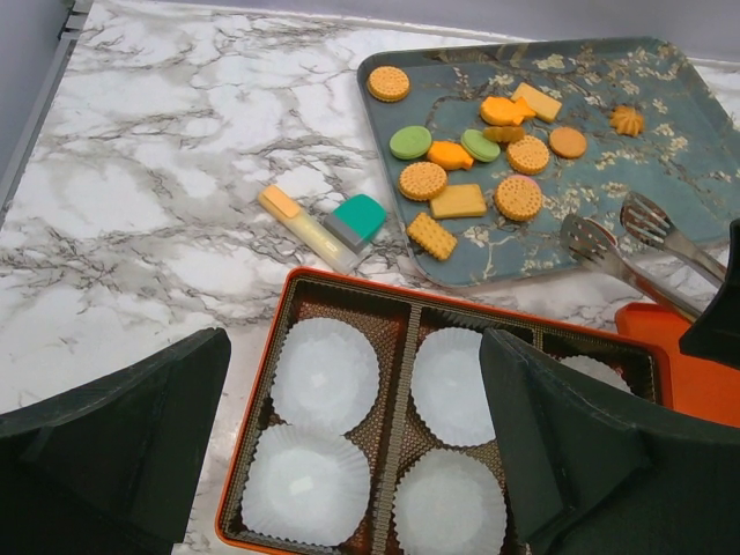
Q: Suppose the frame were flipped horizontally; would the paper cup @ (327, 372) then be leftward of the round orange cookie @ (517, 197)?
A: no
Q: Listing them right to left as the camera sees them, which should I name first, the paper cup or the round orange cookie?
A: the round orange cookie
